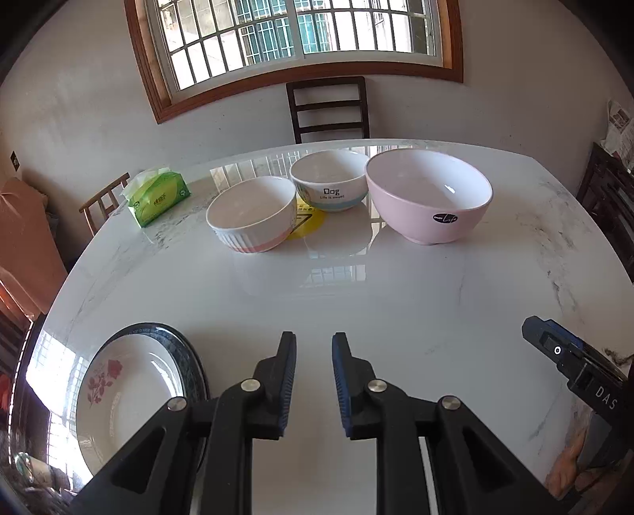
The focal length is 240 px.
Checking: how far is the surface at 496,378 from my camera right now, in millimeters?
around 155 millimeters
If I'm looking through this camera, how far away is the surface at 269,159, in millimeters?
around 512 millimeters
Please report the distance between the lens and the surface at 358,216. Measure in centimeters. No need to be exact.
around 32 centimeters
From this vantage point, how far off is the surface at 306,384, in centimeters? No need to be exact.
around 19 centimeters
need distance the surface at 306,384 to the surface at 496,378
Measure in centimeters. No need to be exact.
around 17 centimeters
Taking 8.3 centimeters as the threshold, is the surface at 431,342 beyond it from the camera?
yes
